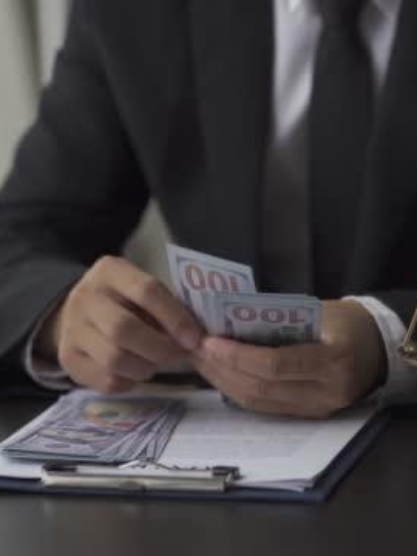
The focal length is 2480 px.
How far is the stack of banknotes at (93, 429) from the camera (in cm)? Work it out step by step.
Opposite edges: (5, 444), (163, 449)
Physical span ≈ 10.3 cm
Apparent span = √((163 − 5)² + (449 − 444)²) = 158 px
Depth = focal length × physical span ÷ apparent span = 2480 × 10.3 ÷ 158 = 161.7 cm
